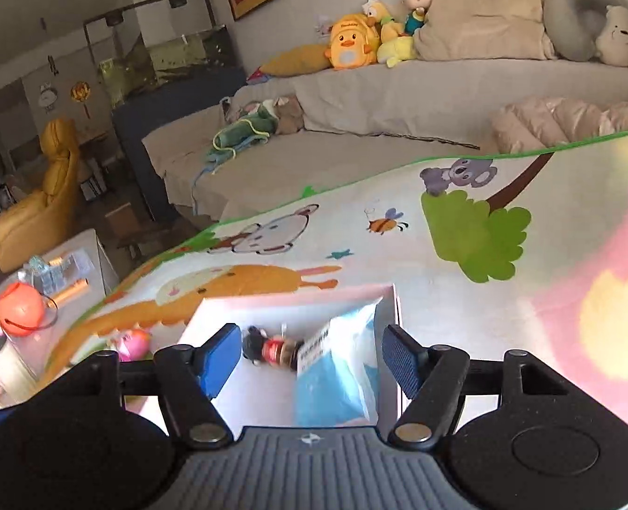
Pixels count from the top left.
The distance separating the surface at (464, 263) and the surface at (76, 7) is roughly 198.7 inches.
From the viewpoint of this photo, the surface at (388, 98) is 45.3 inches away.
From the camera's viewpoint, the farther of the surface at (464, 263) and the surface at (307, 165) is the surface at (307, 165).
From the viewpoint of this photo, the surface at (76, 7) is 109.5 inches away.
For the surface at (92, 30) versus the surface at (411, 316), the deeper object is the surface at (92, 30).
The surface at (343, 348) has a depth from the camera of 10.1 inches.
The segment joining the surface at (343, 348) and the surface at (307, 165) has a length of 37.7 inches.
